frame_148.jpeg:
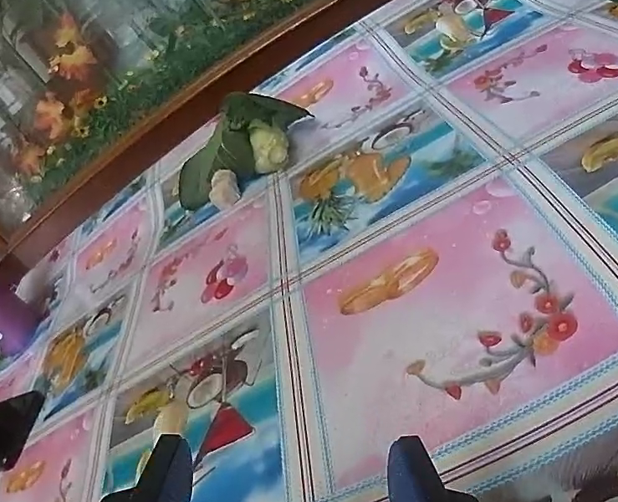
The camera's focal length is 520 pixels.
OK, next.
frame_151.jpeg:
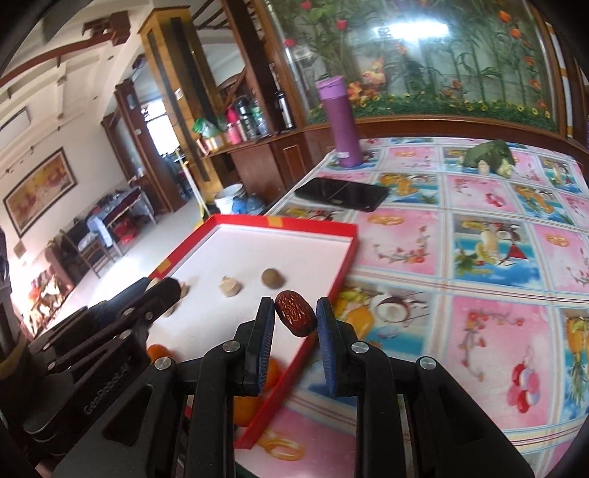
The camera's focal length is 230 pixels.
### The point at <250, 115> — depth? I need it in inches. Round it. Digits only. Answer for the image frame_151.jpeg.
63

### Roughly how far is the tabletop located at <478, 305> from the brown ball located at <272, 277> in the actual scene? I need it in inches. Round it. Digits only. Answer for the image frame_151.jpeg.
9

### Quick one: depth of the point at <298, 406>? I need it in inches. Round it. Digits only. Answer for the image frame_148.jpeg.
9

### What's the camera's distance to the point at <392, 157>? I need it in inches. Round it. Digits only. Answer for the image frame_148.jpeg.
13

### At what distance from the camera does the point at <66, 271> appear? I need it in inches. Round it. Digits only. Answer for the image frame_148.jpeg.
23

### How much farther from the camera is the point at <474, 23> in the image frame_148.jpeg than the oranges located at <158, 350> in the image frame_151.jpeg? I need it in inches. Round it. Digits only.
10

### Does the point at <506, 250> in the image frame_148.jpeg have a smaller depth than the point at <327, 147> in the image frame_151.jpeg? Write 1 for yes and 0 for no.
1

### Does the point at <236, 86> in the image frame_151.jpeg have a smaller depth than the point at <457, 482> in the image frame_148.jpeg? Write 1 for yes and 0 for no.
0

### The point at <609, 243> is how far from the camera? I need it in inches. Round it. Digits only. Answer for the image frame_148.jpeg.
7

